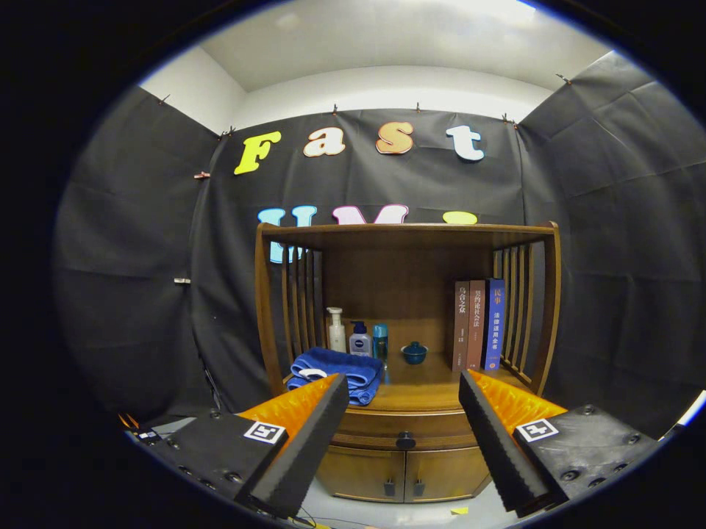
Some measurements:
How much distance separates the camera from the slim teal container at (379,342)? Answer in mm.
588
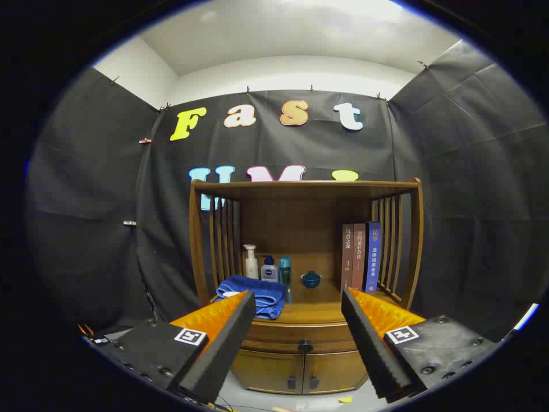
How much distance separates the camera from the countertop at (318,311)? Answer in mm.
425
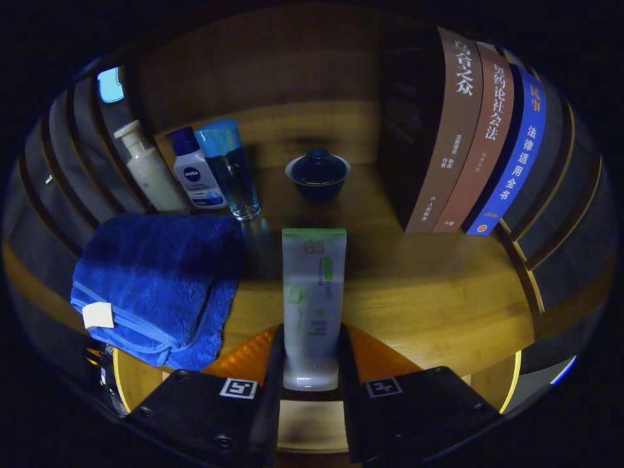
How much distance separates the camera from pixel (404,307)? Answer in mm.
166
